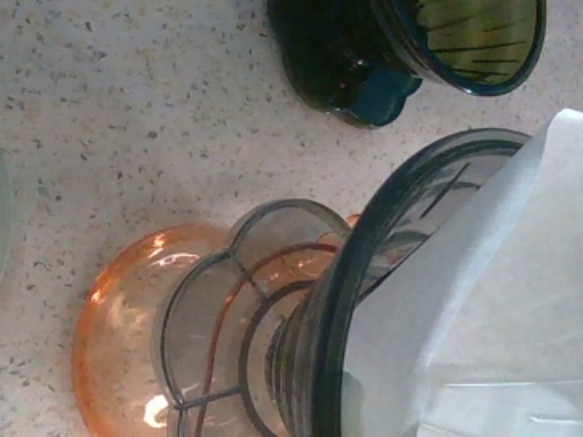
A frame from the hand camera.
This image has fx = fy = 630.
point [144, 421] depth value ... 24 cm
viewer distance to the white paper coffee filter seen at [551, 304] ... 13 cm
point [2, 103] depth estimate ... 23 cm
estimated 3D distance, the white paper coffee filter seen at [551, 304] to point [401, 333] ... 6 cm
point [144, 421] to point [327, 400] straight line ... 17 cm
